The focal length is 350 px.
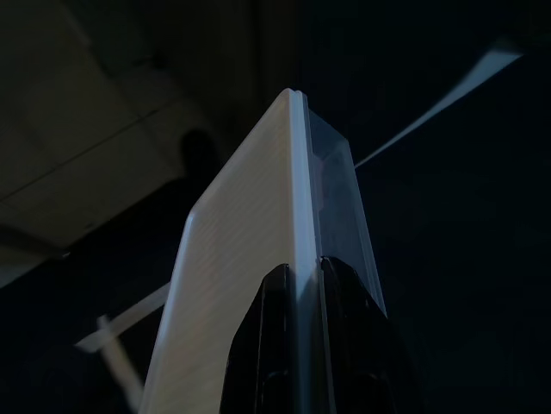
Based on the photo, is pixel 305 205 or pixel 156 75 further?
pixel 156 75

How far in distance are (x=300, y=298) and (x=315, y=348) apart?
14 mm

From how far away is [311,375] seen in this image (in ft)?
0.275

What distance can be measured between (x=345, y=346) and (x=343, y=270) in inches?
1.03

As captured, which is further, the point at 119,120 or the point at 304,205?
the point at 119,120

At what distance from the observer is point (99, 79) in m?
0.870

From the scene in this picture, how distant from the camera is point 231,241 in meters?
0.219

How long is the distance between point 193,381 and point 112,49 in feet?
2.788

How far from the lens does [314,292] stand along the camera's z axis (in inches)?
3.98

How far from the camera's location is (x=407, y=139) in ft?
2.609

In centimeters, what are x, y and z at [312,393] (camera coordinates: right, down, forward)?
(0.9, 4.5, 8.1)

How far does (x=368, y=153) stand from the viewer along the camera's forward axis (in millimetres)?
765

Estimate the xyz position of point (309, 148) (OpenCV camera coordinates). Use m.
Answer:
(0.017, -0.026, 0.170)

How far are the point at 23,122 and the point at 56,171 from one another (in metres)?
0.164

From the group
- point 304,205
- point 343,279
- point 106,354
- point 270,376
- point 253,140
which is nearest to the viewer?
point 270,376

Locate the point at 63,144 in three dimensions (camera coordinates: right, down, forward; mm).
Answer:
(-497, -136, 819)

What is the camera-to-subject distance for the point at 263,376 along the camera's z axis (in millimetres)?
69

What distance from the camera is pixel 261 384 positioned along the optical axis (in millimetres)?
67

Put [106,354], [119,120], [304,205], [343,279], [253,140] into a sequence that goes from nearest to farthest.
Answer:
[343,279]
[304,205]
[253,140]
[106,354]
[119,120]

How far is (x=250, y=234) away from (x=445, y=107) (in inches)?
31.34

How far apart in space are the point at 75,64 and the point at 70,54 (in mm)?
34

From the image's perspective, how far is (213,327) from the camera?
0.654 feet

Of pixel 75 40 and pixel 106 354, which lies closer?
pixel 106 354
